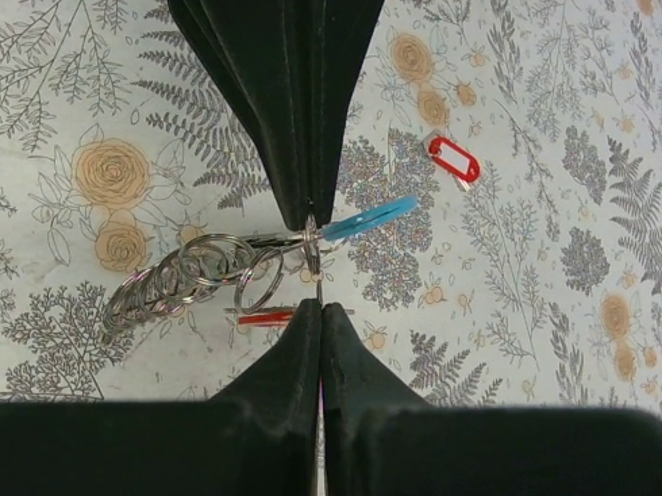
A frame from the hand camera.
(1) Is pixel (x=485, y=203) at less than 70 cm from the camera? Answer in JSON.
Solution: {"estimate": true}
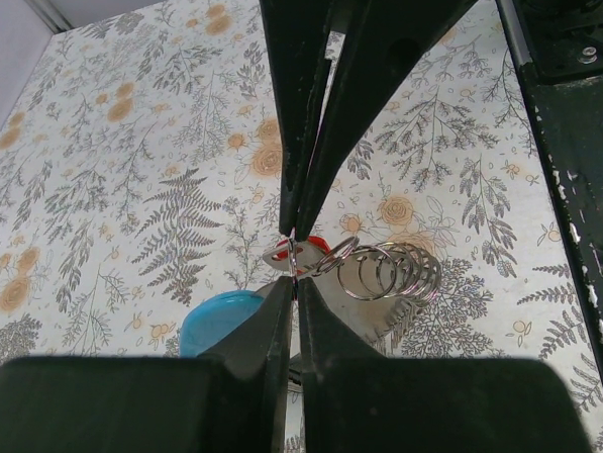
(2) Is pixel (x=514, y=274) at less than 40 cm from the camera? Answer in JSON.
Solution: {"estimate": true}
